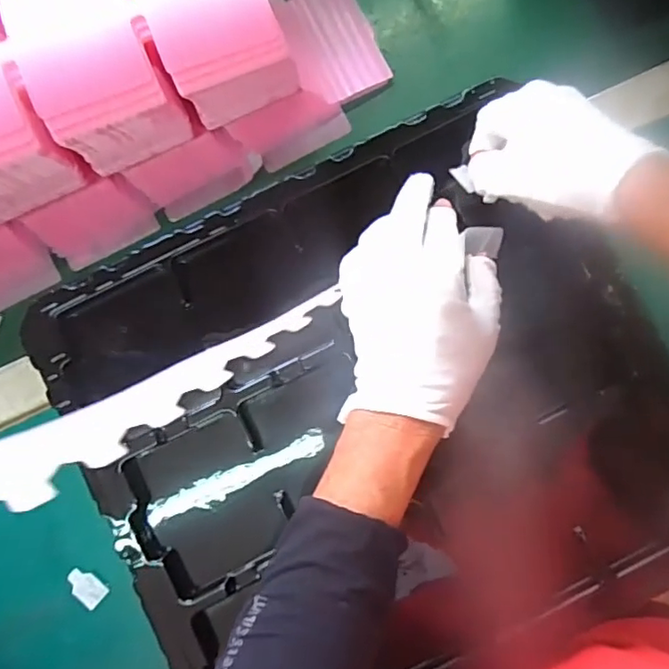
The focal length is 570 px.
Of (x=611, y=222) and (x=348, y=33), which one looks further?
(x=348, y=33)

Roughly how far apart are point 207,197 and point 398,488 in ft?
0.849

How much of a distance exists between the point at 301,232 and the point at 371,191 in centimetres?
5.5

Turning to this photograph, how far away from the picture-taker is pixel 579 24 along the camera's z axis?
1.320ft

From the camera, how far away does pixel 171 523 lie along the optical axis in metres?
0.388

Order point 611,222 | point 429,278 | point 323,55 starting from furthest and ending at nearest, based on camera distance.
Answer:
point 323,55
point 429,278
point 611,222

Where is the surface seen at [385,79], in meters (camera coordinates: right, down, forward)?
(0.038, -0.192, 0.411)

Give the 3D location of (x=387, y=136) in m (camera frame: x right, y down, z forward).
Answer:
(0.036, -0.132, 0.366)

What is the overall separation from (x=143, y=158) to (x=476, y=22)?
27.1 centimetres

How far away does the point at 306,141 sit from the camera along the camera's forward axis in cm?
42.4

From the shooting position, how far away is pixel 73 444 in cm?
17.4

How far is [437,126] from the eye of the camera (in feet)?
1.195

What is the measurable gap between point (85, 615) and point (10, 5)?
15.85 inches

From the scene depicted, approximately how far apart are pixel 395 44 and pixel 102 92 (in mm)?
213

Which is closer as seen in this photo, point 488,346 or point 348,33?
point 488,346

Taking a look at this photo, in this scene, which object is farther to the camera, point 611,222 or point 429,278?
point 429,278

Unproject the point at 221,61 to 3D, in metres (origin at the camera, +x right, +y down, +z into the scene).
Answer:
(-0.071, -0.173, 0.352)

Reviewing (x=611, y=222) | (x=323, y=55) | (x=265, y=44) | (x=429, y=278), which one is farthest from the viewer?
(x=323, y=55)

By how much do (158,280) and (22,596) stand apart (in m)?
0.232

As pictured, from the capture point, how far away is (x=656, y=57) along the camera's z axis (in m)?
0.393

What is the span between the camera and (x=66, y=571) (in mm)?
423

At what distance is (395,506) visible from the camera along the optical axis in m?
0.313

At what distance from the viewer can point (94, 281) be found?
0.379 metres
